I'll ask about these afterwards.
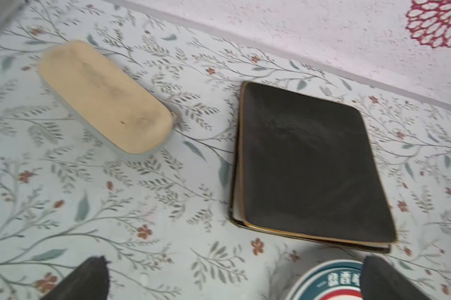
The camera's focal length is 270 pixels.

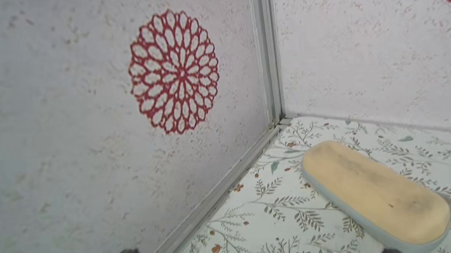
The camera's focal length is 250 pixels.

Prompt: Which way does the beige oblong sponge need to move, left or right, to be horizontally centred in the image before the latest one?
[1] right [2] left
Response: [1]

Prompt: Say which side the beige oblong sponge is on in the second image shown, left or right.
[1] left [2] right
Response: [2]

